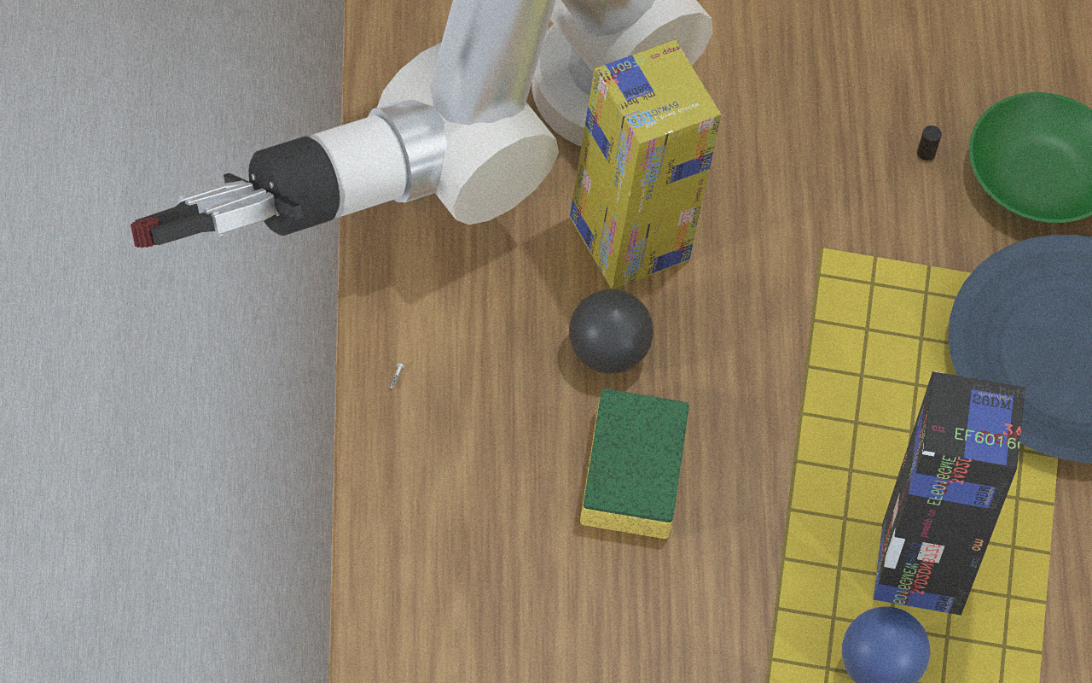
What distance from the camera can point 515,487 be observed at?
10.018 feet

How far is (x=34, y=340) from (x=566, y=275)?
98.5 centimetres

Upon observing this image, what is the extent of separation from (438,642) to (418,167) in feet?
1.20

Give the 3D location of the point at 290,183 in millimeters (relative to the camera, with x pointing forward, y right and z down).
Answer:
(2990, -194, -120)

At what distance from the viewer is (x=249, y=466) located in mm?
3931

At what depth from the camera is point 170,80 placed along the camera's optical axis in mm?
4169

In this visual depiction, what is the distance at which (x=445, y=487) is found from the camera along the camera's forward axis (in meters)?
3.05

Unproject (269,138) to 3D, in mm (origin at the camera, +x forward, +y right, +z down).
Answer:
(4141, -291, -213)

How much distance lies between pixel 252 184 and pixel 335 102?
3.812 feet

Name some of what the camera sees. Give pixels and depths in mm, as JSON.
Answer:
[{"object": "bowl", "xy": [1036, 156], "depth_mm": 3259}]

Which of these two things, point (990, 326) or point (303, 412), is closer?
point (990, 326)

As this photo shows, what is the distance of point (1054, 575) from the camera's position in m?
3.06

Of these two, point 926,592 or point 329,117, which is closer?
point 926,592

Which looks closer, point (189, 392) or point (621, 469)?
point (621, 469)

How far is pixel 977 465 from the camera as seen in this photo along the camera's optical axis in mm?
2839

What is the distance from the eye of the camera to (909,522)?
2921 millimetres

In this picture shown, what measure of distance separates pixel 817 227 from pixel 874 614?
392 millimetres

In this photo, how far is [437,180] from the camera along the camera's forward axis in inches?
120.04
